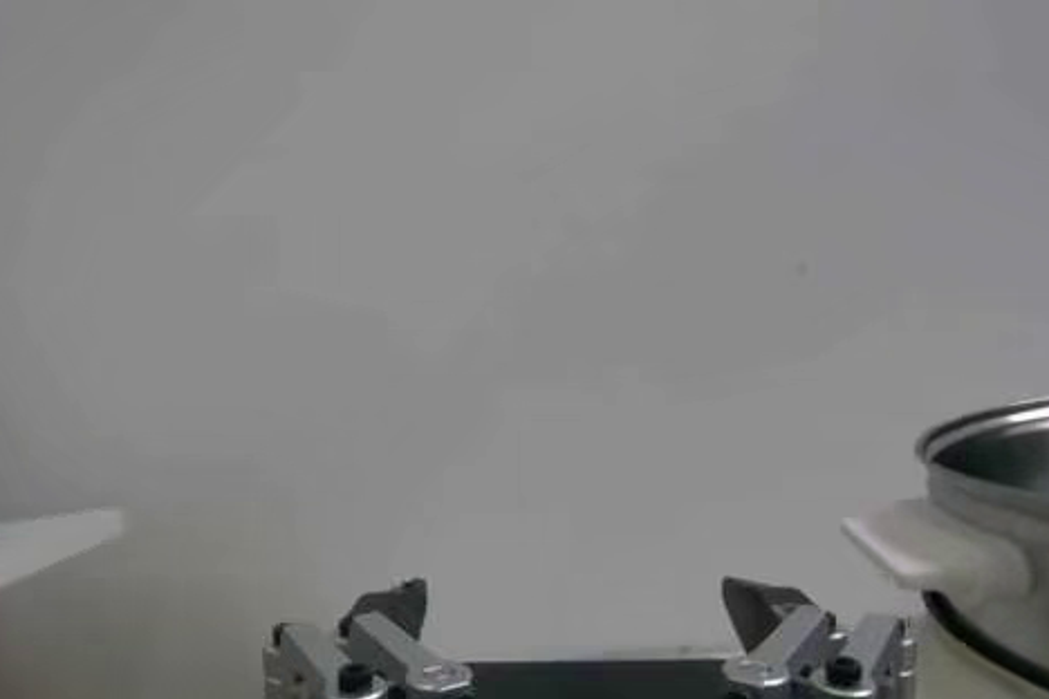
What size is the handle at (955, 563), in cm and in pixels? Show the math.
Actual span ≈ 7.5 cm
Opposite edges: (861, 517), (1022, 597)
Span in pixels = √((1022 − 861)² + (597 − 517)²) = 180 px
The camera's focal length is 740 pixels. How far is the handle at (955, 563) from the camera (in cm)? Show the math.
Depth = focal length × actual span / span in pixels = 740 × 7.5 / 180 = 30.8 cm
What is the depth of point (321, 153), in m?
0.628
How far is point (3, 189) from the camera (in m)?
0.647
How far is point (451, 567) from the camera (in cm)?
66.8
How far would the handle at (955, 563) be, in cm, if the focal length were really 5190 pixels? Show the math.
Depth = focal length × actual span / span in pixels = 5190 × 7.5 / 180 = 216.2 cm
